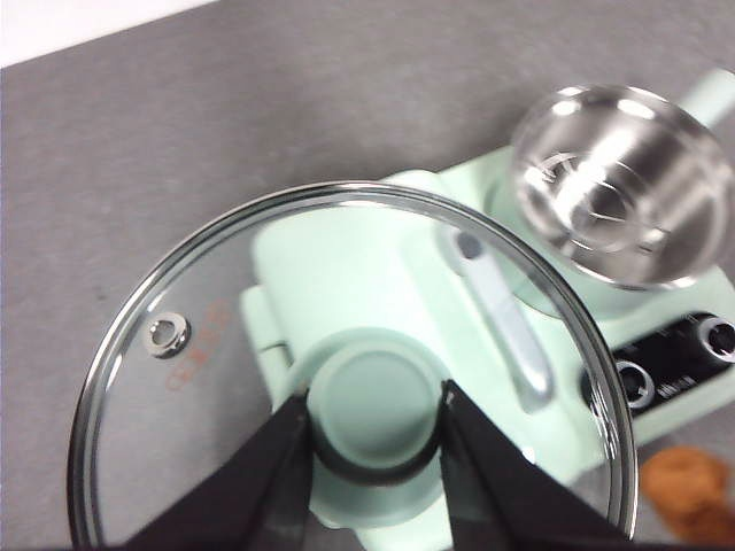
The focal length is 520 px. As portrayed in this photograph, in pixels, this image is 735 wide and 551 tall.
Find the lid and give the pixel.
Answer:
(219,333)

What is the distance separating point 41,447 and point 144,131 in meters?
0.303

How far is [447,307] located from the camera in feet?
1.245

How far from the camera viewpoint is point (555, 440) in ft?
1.150

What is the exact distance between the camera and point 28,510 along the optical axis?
408mm

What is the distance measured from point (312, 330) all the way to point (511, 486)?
0.302 metres

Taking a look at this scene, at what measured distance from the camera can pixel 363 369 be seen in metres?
0.108

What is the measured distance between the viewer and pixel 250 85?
1.796 ft

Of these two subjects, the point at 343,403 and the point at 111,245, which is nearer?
the point at 343,403

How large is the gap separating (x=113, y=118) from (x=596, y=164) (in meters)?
0.459

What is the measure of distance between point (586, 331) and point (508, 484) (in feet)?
0.337

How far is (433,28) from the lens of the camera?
578mm

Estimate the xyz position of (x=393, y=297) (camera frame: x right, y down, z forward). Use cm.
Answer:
(1.3, 1.6, 38.1)

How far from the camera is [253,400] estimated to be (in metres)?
0.434

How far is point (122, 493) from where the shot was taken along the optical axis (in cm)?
41.2

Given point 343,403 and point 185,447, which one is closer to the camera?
point 343,403

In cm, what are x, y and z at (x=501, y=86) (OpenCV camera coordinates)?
(13.2, -20.1, 55.5)

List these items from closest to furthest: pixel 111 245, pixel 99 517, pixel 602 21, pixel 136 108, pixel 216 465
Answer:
pixel 99 517 → pixel 216 465 → pixel 111 245 → pixel 136 108 → pixel 602 21
